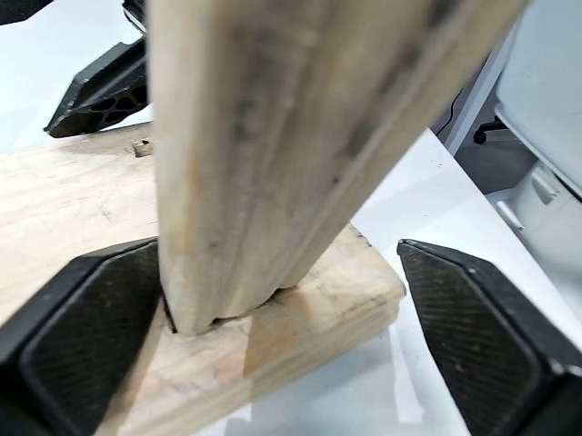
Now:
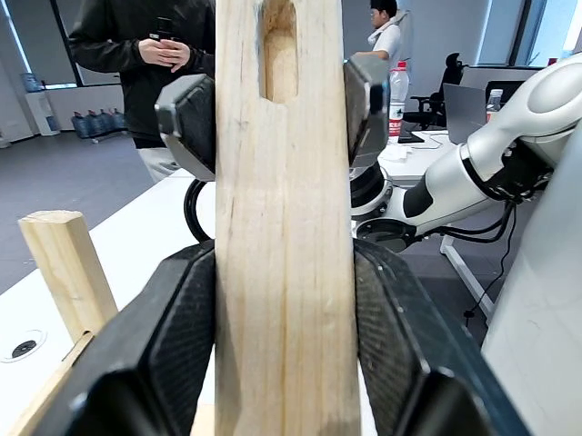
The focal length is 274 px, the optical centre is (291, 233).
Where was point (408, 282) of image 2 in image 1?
on the gripper
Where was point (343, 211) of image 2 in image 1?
moved
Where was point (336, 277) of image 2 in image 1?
moved
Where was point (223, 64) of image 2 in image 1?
moved
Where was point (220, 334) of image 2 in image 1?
on the gripper
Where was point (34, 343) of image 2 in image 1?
out of view
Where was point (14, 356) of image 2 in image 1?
out of view
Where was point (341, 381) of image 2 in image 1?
moved
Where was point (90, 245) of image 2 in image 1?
out of view
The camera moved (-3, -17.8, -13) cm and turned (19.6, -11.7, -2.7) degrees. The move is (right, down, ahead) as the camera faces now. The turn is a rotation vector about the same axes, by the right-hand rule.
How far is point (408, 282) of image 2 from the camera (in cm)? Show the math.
Same point in image 1: it moves with the camera, so can't triangulate
Depth ≈ 6.5 cm
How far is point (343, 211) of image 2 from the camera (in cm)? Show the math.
Same point in image 1: it moved, so can't triangulate
Depth ≈ 8.4 cm
